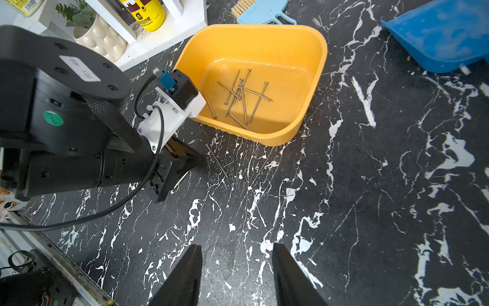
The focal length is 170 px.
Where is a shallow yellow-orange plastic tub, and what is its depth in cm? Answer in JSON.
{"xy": [282, 52], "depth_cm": 28.5}
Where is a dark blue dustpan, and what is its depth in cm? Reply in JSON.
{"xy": [440, 36], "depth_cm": 23.1}
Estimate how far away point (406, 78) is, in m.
0.236
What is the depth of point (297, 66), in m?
0.289
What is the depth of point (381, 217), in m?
0.205
